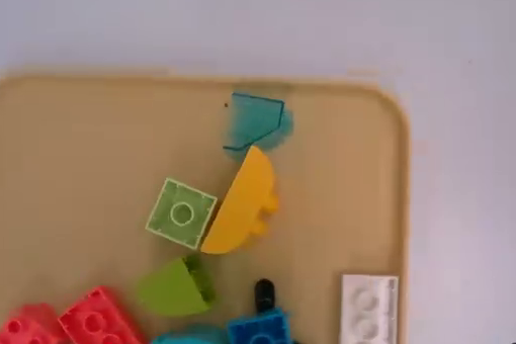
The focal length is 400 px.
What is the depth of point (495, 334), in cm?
24.3
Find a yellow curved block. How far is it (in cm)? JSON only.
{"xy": [250, 195], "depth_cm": 21.7}
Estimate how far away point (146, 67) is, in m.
0.255
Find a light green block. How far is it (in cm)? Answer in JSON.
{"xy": [182, 210], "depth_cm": 22.7}
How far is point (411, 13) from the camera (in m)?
0.252
